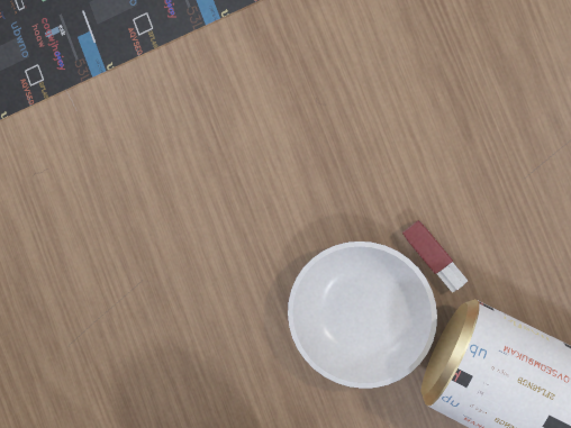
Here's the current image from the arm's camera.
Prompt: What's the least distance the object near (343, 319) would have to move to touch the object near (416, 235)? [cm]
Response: 1 centimetre.

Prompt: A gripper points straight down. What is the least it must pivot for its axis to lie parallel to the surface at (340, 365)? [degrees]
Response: 35 degrees.

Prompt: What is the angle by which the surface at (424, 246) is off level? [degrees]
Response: 1 degree.

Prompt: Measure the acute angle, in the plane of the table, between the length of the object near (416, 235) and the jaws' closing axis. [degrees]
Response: 49 degrees.

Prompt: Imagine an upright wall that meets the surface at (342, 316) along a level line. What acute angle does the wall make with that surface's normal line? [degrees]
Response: 0 degrees.

